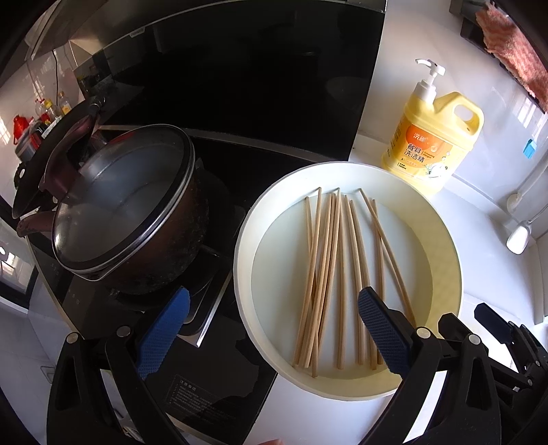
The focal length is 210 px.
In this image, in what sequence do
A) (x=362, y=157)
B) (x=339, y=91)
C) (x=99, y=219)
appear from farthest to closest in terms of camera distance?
(x=362, y=157) → (x=339, y=91) → (x=99, y=219)

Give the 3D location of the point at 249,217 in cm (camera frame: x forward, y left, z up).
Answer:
(22.5, 2.6, 1.3)

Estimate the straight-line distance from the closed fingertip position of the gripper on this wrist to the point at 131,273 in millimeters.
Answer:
125

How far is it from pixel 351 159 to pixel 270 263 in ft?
0.907

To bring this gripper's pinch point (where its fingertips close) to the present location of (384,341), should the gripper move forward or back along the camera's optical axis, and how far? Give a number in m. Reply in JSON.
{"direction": "back", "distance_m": 0.055}

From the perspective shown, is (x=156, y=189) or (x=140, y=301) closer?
(x=140, y=301)

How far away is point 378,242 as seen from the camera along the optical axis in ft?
0.885

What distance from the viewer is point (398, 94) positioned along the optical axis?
27.3cm

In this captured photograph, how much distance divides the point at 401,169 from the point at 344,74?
0.190m

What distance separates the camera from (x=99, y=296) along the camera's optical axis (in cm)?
23.6

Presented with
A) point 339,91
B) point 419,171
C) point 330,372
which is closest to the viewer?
point 330,372

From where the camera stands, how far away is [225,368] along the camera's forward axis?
219mm

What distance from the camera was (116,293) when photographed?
0.675ft

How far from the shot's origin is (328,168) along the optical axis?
0.271 meters

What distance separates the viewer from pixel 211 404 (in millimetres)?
191

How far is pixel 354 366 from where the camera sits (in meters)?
0.195

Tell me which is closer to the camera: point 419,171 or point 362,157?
point 419,171

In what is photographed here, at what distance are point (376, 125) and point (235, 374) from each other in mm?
485

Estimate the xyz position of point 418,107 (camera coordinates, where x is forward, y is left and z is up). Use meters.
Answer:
(0.211, -0.207, 0.174)

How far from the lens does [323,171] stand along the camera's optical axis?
10.79 inches

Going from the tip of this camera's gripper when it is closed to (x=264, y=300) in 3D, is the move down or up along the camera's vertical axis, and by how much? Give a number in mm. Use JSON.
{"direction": "down", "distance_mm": 49}

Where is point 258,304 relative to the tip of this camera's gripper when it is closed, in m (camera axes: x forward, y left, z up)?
(0.104, 0.018, -0.053)

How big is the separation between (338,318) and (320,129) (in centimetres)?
29.6

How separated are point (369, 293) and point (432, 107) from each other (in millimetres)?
295

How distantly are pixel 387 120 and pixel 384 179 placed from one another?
0.163m

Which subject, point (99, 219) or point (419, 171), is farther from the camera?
point (419, 171)

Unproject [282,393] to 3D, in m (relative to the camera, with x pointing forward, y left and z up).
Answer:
(0.202, -0.010, -0.203)
